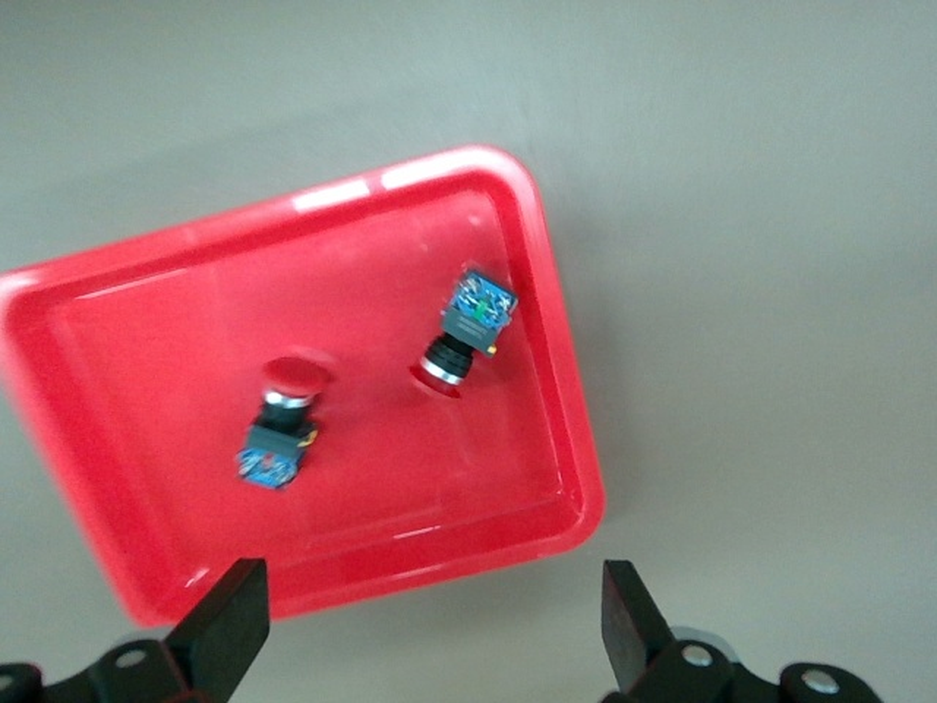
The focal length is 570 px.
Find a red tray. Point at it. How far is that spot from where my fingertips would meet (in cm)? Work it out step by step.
Where the fingertips would meet: pixel (437, 572), depth ≈ 16.4 cm
Red tray: pixel (138, 343), depth ≈ 36.1 cm
Ahead = object depth - fingertip depth = 36.1 - 16.4 = 19.7 cm
Right of the fingertips ≈ -20.4 cm
Down from the fingertips ≈ -7.1 cm
Distance = √(ahead² + right² + down²) = √(19.7² + (-20.4)² + (-7.1)²) = 29.2 cm
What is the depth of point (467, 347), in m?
0.344
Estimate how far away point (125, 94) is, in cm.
32.2
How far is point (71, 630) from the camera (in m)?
0.420
